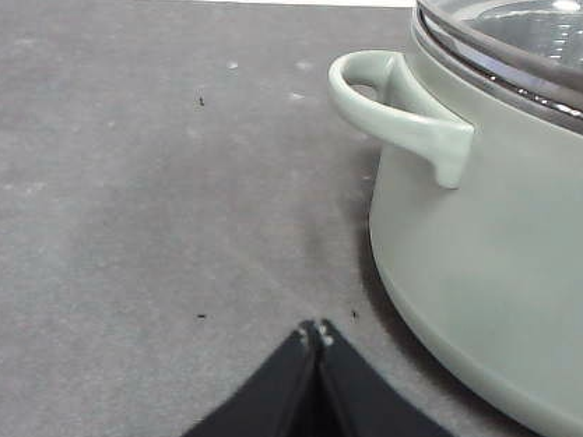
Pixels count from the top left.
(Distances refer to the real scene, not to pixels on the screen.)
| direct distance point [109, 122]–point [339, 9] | 37 cm |
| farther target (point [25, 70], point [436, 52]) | point [25, 70] |
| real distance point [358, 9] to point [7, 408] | 60 cm |
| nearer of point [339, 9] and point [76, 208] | point [76, 208] |
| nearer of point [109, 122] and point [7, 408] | point [7, 408] |
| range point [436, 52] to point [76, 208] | 24 cm |
